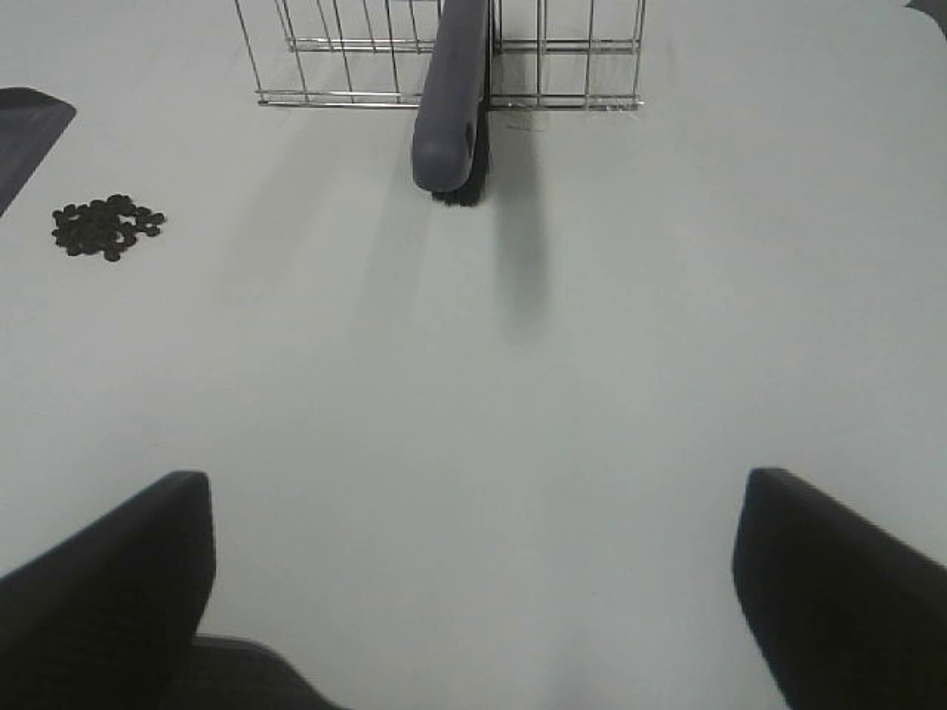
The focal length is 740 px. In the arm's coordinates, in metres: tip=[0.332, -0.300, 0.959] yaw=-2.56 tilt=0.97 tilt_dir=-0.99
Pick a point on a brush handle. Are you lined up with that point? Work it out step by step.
Brush handle: pixel (446, 126)
Spot straight below the gripper: below the image
Gap right in the image: about -0.009 m
Gap up in the image: about 0.225 m
Image right, in the arm's axes = (cos(yaw), sin(yaw)) = (cos(-2.56), sin(-2.56)) = (-0.836, -0.549)
Image up, in the arm's axes = (-sin(yaw), cos(yaw)) = (0.549, -0.836)
Move = gap right * image right + gap up * image up = -0.009 * (-0.836, -0.549) + 0.225 * (0.549, -0.836) = (0.131, -0.183) m
Target = tip + move = (0.332, -0.300) + (0.131, -0.183) = (0.463, -0.483) m
Distance to move = sqrt(0.131^2 + (-0.183)^2) = 0.225 m
Lined up (within 0.02 m)? 0.225 >= 0.02, so no
